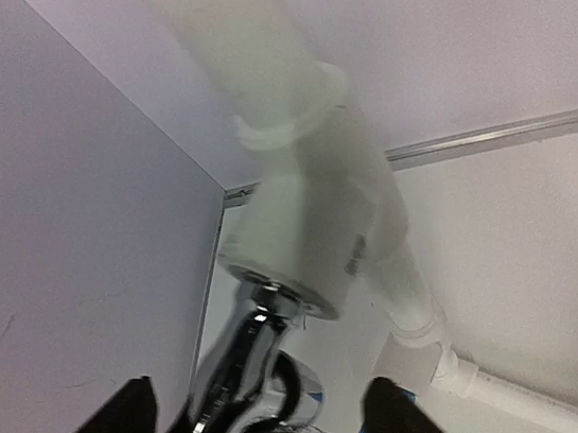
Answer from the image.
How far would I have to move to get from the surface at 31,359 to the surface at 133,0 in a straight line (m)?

0.390 m.

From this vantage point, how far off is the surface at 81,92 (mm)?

375 mm.

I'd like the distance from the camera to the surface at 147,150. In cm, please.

46.9 cm.

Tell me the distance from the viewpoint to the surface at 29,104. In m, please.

0.309 m.

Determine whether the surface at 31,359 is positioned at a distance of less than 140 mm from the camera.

No.

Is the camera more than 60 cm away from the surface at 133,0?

No.

